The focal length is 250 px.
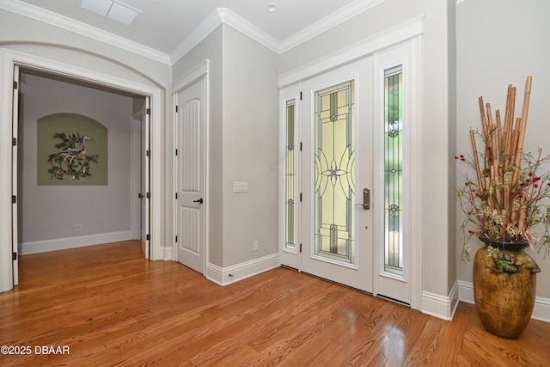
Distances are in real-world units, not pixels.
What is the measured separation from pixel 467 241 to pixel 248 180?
92.3 inches

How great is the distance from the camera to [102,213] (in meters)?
4.92

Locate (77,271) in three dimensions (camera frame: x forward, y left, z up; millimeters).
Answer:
(3312, 2592, -1152)

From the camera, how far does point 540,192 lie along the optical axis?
6.76ft

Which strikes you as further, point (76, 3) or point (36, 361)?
point (76, 3)

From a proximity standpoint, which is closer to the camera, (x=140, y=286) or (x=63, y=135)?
(x=140, y=286)

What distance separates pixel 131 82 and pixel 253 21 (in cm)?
193

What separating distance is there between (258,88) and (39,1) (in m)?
2.43

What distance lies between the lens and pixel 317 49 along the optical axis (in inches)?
117

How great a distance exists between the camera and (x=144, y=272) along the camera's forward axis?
10.6 feet

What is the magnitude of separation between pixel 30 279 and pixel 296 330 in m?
3.23

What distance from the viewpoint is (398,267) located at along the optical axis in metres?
2.38

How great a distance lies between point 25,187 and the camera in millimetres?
4172

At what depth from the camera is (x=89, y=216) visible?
4762 millimetres

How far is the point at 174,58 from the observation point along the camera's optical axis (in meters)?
3.72

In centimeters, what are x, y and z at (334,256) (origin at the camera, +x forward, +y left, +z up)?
(286, -68, -83)

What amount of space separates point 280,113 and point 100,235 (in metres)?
4.21

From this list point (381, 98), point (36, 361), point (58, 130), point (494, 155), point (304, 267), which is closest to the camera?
point (36, 361)

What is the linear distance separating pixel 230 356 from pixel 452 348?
1.52 m

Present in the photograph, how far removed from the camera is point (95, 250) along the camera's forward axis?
171 inches

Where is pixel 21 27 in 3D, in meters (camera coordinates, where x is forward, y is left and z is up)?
(2.68, 2.70, 1.66)

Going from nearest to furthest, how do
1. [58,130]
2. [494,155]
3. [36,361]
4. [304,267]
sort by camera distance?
[36,361] < [494,155] < [304,267] < [58,130]

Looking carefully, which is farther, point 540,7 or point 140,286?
point 140,286
